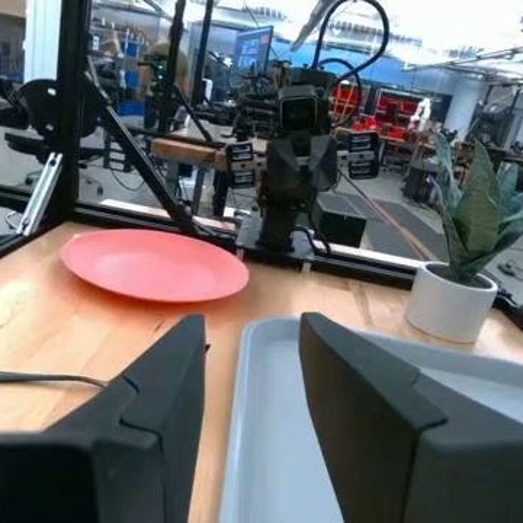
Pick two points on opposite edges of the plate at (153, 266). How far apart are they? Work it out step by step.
True size ≈ 23.6 cm
Opposite edges: (63, 251), (248, 281)
Apparent size = √((248 − 63)² + (281 − 251)²) = 187 px
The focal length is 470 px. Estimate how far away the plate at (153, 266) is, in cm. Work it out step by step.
Distance from the camera = focal length × true size ÷ apparent size = 470 × 23.6 ÷ 187 = 59.3 cm
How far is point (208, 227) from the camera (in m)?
0.796
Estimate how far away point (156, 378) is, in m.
0.074
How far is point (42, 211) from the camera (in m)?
0.713
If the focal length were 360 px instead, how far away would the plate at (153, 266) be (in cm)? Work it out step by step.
Distance from the camera = focal length × true size ÷ apparent size = 360 × 23.6 ÷ 187 = 45.4 cm
